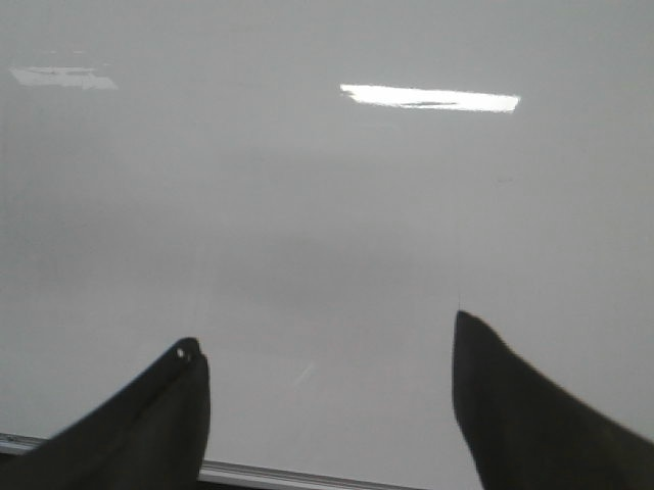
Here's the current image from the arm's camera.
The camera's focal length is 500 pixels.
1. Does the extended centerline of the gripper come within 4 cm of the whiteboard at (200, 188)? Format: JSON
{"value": false}
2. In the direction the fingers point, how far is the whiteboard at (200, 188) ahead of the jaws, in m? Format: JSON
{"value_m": 0.258}
